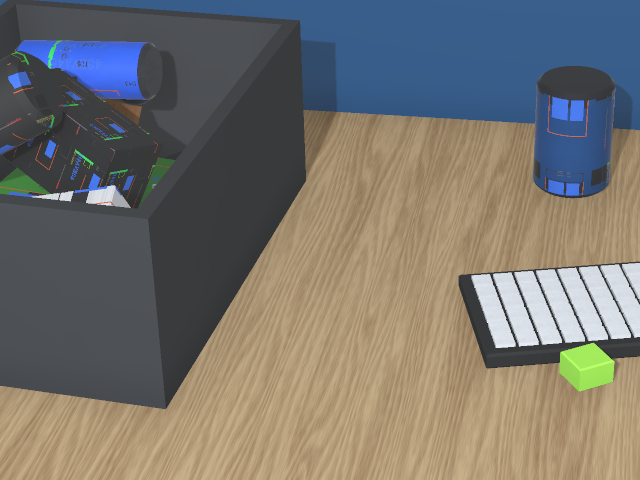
Judging from the image, how far is the block at (586, 367) from the can at (573, 131)?
A) 0.16 meters
B) 0.67 meters
C) 0.32 meters
D) 1.37 meters
C

Could you estimate how far the can at (573, 131) is from the camera?
A) 3.12 meters
B) 1.49 meters
C) 0.71 meters
B

depth of the block at (586, 367)
A) 2.30 meters
B) 4.31 meters
C) 1.23 meters
C

